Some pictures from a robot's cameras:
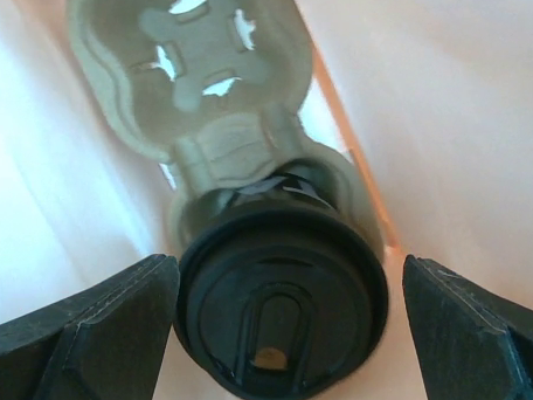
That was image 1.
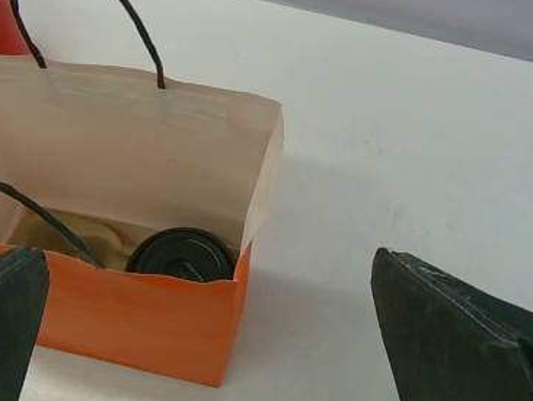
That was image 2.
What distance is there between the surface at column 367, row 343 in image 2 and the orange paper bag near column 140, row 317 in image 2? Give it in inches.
10.7
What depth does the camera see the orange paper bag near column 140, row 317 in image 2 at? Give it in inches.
13.3
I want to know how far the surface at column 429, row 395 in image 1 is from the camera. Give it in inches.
4.8
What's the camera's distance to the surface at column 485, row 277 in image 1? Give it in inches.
8.3
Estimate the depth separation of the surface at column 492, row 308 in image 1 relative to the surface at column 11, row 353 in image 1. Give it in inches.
0.9
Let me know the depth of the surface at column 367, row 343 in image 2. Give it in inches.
21.5
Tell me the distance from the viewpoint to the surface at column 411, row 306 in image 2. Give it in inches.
4.7
